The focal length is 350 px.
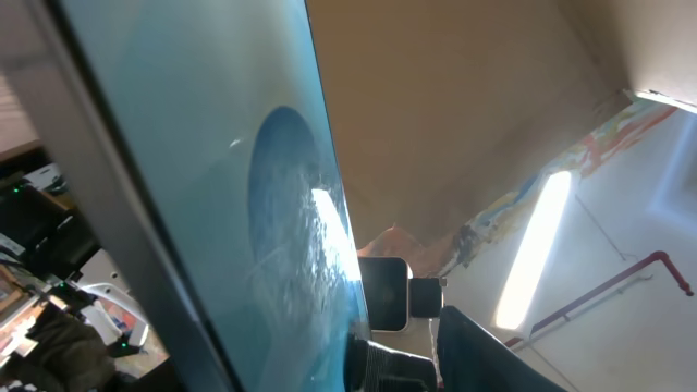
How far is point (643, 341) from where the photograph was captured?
7.216ft

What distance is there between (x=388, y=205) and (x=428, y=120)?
269mm

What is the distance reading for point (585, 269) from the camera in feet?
7.55

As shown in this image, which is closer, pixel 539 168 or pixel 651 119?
pixel 539 168

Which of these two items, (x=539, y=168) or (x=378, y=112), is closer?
(x=378, y=112)

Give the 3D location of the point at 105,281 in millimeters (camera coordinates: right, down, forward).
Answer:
(-301, 104, 431)

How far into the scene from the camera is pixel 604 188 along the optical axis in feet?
7.67

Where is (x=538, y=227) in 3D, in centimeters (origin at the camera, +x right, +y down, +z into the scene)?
(111.1, 17.6, 206.3)

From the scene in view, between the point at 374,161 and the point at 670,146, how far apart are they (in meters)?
2.35

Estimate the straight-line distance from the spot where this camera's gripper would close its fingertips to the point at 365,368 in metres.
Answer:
0.02

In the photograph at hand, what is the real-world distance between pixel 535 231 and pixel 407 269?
7.013 ft

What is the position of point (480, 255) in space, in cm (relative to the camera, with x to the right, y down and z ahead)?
(101.8, 45.1, 272.7)

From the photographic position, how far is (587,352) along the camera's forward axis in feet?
7.59

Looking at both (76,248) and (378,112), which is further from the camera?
(378,112)

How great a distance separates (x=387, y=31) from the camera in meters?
0.79

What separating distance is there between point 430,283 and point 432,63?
0.72 meters

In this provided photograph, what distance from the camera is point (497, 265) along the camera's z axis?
2.65 meters

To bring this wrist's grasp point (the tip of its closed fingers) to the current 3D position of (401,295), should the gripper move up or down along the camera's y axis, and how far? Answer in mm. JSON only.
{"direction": "down", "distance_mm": 23}

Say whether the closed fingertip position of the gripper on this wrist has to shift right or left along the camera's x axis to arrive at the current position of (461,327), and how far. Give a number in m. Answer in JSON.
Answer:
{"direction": "right", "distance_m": 0.026}

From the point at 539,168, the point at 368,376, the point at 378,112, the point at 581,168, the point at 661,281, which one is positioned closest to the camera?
the point at 368,376

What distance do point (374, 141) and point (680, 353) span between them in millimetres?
2568

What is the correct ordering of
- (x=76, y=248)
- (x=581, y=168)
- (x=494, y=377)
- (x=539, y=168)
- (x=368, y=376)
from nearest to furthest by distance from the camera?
(x=494, y=377), (x=368, y=376), (x=76, y=248), (x=539, y=168), (x=581, y=168)

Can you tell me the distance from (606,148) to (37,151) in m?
2.96

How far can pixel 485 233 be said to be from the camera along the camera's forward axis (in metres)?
2.76

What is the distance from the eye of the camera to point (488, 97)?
0.85 meters

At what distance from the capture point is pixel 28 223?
43.4cm

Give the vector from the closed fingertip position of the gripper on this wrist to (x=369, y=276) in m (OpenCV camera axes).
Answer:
(0.013, 0.013, 0.116)
